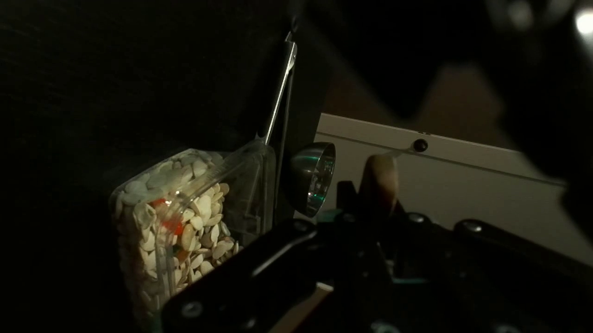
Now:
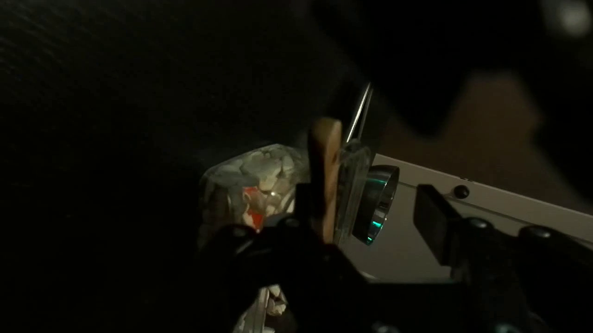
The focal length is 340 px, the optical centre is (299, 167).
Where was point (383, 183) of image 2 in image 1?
[316, 159]
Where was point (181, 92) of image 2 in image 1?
[66, 132]
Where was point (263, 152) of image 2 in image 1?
[173, 161]
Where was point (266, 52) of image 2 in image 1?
[156, 73]
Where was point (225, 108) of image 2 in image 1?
[121, 133]
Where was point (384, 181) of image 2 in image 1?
[317, 158]
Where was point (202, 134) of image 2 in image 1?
[100, 162]
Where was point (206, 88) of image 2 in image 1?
[94, 122]
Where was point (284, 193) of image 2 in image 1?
[200, 193]
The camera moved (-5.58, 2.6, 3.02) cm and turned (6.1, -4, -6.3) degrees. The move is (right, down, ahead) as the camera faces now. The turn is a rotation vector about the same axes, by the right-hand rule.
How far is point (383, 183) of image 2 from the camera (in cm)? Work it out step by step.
Same point in image 1: (316, 159)
Lens distortion: small
With the camera's turn undone = (316, 159) rotated by (-6.1, 4, 6.3) degrees = (339, 199)
Parallax in x = 339 − 383 = -44 px
Pixels from centre = 339 − 299 = 40 px
Depth = (focal length × move right − pixels from centre × move ahead) ÷ parallax = (340 × (-5.58) − 40 × 3.02) ÷ (-44) = (-1897.2 − 120.8) ÷ (-44) = -2018 ÷ (-44) = 45.9 cm
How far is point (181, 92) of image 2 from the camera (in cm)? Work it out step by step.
Same point in image 1: (66, 132)
Lens distortion: small
With the camera's turn undone = (66, 132) rotated by (-6.1, 4, 6.3) degrees = (104, 146)
Parallax in x = 104 − 181 = -77 px
Pixels from centre = 104 − 299 = -195 px
Depth = (focal length × move right − pixels from centre × move ahead) ÷ parallax = (340 × (-5.58) − (-195) × 3.02) ÷ (-77) = (-1897.2 − (-588.9)) ÷ (-77) = -1308.3 ÷ (-77) = 17.0 cm
